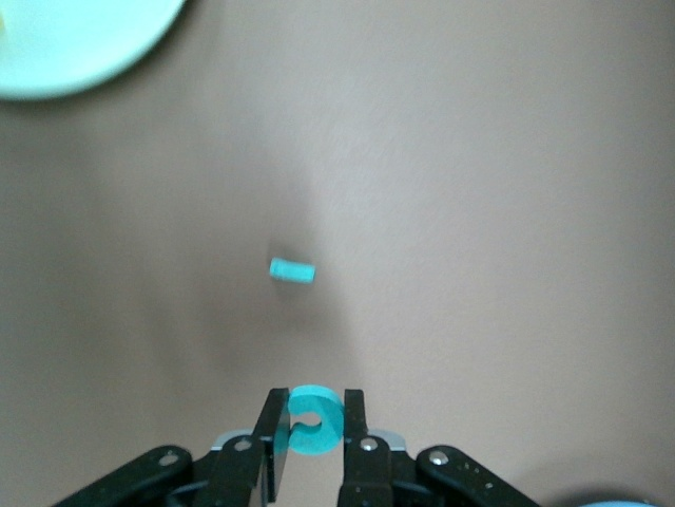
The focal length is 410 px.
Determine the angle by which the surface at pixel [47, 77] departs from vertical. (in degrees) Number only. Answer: 47
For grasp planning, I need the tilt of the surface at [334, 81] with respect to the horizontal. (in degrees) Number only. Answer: 0
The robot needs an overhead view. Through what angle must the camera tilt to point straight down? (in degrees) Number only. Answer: 8
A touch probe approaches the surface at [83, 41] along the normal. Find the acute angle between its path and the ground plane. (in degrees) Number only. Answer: 70
